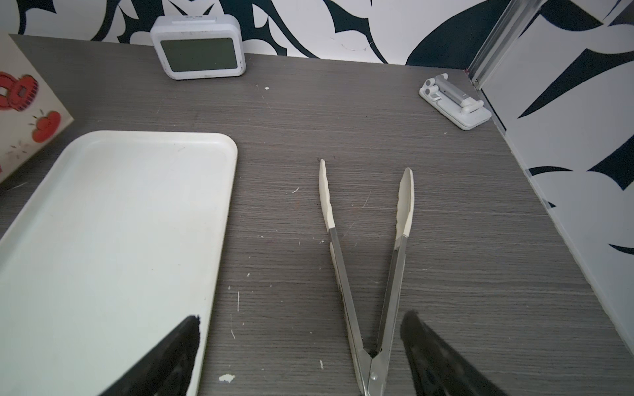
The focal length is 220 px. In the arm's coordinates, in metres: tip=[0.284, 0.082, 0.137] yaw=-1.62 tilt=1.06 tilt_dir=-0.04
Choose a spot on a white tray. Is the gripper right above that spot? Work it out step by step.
White tray: at (111, 244)
Spot straight below the gripper: (301, 344)
Gap right in the image ≈ -0.205 m
Gap up in the image ≈ 0.087 m
Image right, in the arm's axes = (cos(yaw), sin(yaw)) = (cos(-1.62), sin(-1.62)) = (-0.049, -0.999)
Image up, in the arm's axes = (-sin(yaw), cos(yaw)) = (0.999, -0.049)
Move = gap right × image right + gap up × image up = -0.205 × (-0.049, -0.999) + 0.087 × (0.999, -0.049) = (0.097, 0.201) m
Target = tip + move = (0.284, 0.082) + (0.097, 0.201) = (0.381, 0.283) m
Distance to move = √(0.097² + 0.201²) = 0.223 m
Lined up (within 0.02 m)? 0.223 ≥ 0.02, so no
